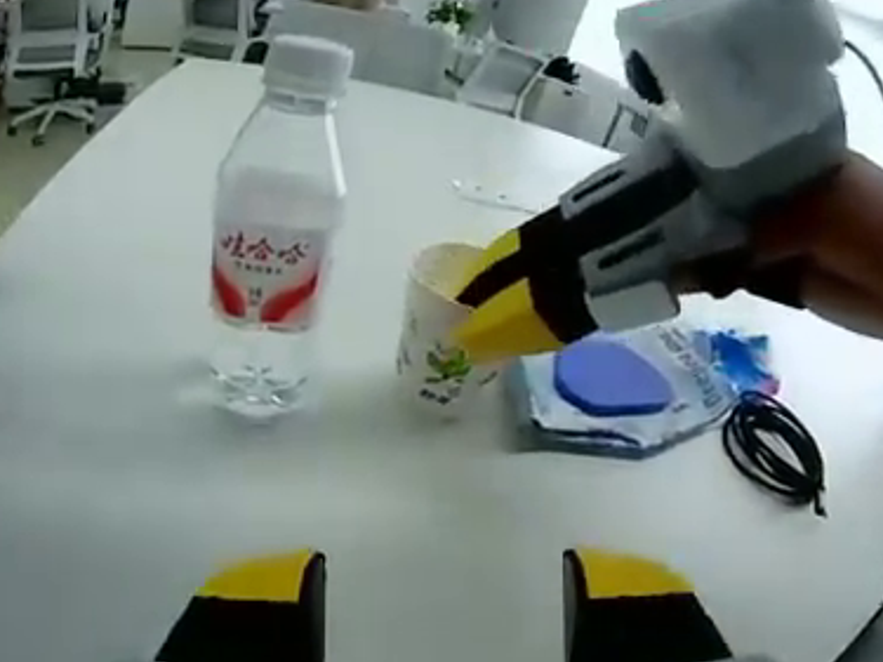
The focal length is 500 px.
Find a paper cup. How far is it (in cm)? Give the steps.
Position in the image: (439, 378)
Opposite edges: (428, 249), (454, 418)
Apparent span = sqrt((454 - 428)**2 + (418 - 249)**2) = 171 px
Actual span ~ 9.3 cm
Distance from the camera = focal length * actual span / apparent span = 500 * 9.3 / 171 = 27.2 cm
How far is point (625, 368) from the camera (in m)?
0.360
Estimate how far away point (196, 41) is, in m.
2.150
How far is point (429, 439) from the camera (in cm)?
26.4
